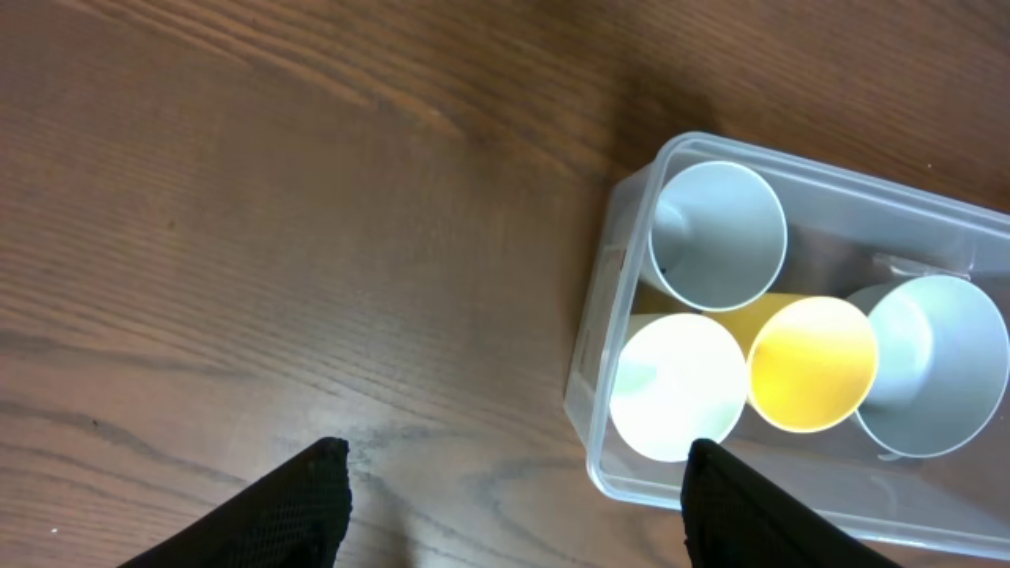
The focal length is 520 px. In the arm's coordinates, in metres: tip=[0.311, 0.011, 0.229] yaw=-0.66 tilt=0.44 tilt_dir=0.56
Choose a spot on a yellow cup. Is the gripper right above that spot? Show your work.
Yellow cup: pixel (805, 336)
Spot straight below the gripper: (449, 320)
Error right in the image ≈ 0.195 m
Error up in the image ≈ -0.002 m
Image right, in the arm's axes = (cos(yaw), sin(yaw)) = (cos(-0.66), sin(-0.66)) = (0.790, -0.613)
Image up, in the arm's axes = (-sin(yaw), cos(yaw)) = (0.613, 0.790)
Move = error right · image right + error up · image up = 0.195 · (0.790, -0.613) + (-0.002) · (0.613, 0.790) = (0.153, -0.121) m
Goal = tip + move = (0.311, 0.011) + (0.153, -0.121) = (0.464, -0.110) m
Length of the move = √(0.153² + (-0.121)²) = 0.195 m
Lined up (within 0.02 m)? 0.195 ≥ 0.02, so no
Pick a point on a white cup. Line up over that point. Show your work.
White cup: pixel (717, 235)
Spot straight below the gripper: (449, 320)
Error right in the image ≈ 0.163 m
Error up in the image ≈ 0.056 m
Image right, in the arm's axes = (cos(yaw), sin(yaw)) = (cos(-0.66), sin(-0.66)) = (0.790, -0.613)
Image up, in the arm's axes = (-sin(yaw), cos(yaw)) = (0.613, 0.790)
Move = error right · image right + error up · image up = 0.163 · (0.790, -0.613) + 0.056 · (0.613, 0.790) = (0.163, -0.056) m
Goal = tip + move = (0.311, 0.011) + (0.163, -0.056) = (0.474, -0.045) m
Length of the move = √(0.163² + (-0.056)²) = 0.172 m
Lined up before moving (within 0.02 m)? 0.172 ≥ 0.02, so no
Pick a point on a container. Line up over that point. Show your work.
Container: pixel (878, 231)
Spot straight below the gripper: (449, 320)
Error right in the image ≈ 0.279 m
Error up in the image ≈ 0.062 m
Image right, in the arm's axes = (cos(yaw), sin(yaw)) = (cos(-0.66), sin(-0.66)) = (0.790, -0.613)
Image up, in the arm's axes = (-sin(yaw), cos(yaw)) = (0.613, 0.790)
Move = error right · image right + error up · image up = 0.279 · (0.790, -0.613) + 0.062 · (0.613, 0.790) = (0.258, -0.122) m
Goal = tip + move = (0.311, 0.011) + (0.258, -0.122) = (0.569, -0.111) m
Length of the move = √(0.258² + (-0.122)²) = 0.285 m
Lined up before moving (within 0.02 m)? 0.285 ≥ 0.02, so no
